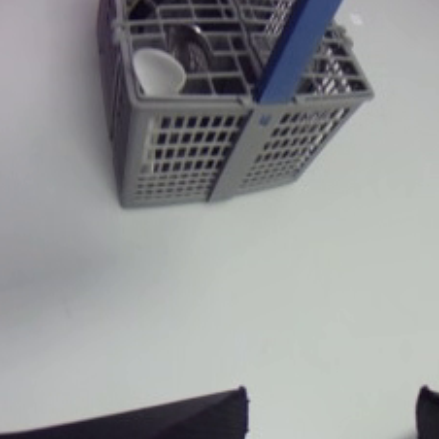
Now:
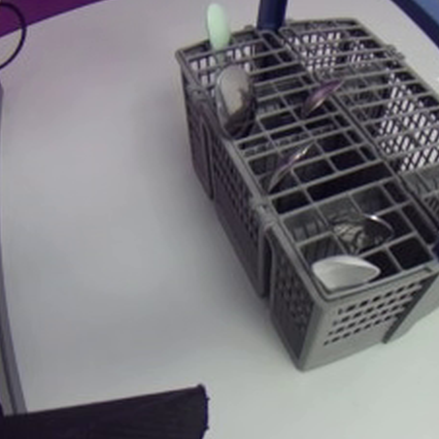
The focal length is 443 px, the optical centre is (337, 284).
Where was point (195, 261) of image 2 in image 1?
[66, 98]
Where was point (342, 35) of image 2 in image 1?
out of view
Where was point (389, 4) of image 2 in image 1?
out of view
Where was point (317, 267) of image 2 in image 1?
[137, 57]
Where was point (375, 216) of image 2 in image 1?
[212, 53]
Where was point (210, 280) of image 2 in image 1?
[73, 116]
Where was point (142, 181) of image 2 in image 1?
[48, 28]
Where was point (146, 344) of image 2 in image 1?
[0, 158]
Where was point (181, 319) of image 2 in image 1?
[36, 143]
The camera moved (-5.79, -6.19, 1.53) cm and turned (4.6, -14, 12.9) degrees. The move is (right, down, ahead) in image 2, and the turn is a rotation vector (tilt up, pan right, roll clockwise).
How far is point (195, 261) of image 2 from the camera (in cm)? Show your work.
Match in image 1: (66, 98)
Lens distortion: too large to triangulate
Depth ≈ 32.2 cm
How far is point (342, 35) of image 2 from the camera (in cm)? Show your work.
Match in image 1: out of view, so can't triangulate
Depth ≈ 30.0 cm
